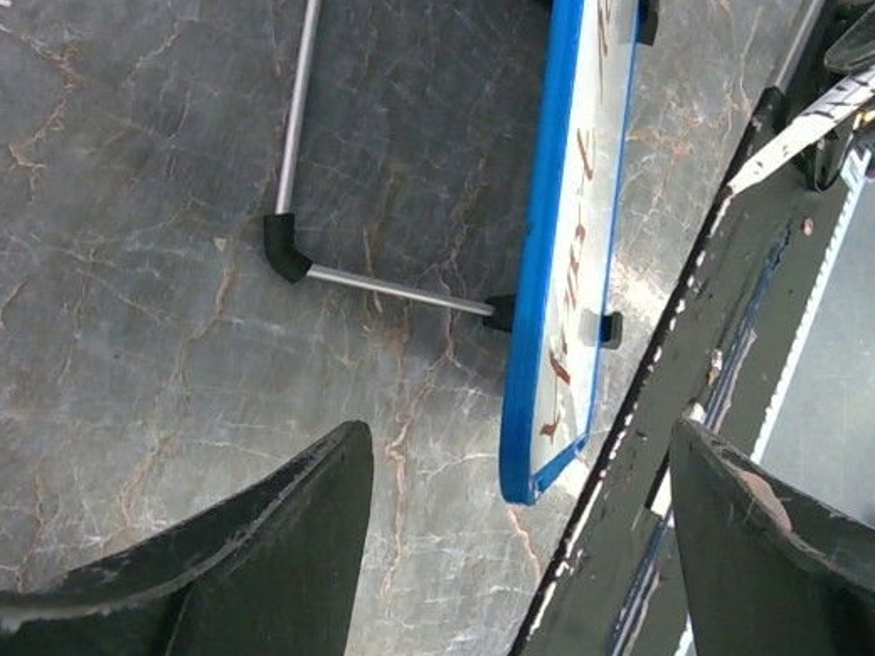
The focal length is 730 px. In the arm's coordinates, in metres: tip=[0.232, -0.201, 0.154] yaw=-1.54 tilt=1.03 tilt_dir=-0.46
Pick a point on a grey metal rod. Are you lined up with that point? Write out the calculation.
Grey metal rod: pixel (325, 275)
Going straight down, the gripper lands at: (271, 390)
Error right in the picture ≈ 0.021 m
Error up in the picture ≈ 0.042 m
Picture right, in the arm's axes = (cos(yaw), sin(yaw)) = (cos(-1.54), sin(-1.54)) = (0.031, -1.000)
Picture up, in the arm's axes = (-sin(yaw), cos(yaw)) = (1.000, 0.031)
Move = error right * picture right + error up * picture up = 0.021 * (0.031, -1.000) + 0.042 * (1.000, 0.031) = (0.043, -0.020) m
New position = tip + move = (0.232, -0.201) + (0.043, -0.020) = (0.275, -0.221) m
Distance to move = sqrt(0.043^2 + (-0.020)^2) = 0.047 m
Lined up (within 0.02 m)? 0.047 >= 0.02, so no
